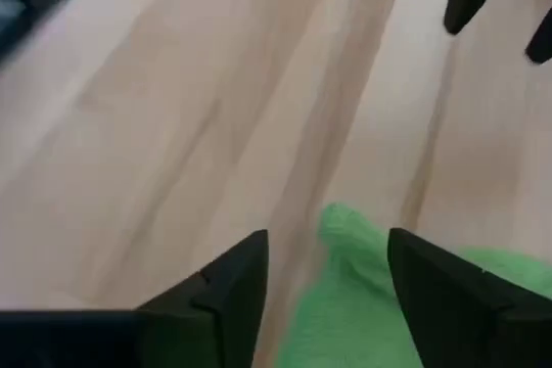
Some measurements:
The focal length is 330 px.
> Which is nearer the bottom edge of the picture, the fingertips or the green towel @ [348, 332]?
the green towel @ [348, 332]
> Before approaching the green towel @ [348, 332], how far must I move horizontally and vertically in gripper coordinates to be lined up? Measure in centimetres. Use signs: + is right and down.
[1.1, 5.2]
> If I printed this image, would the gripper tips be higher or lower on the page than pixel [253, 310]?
higher
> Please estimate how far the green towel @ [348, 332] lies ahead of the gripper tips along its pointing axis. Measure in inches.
0.5
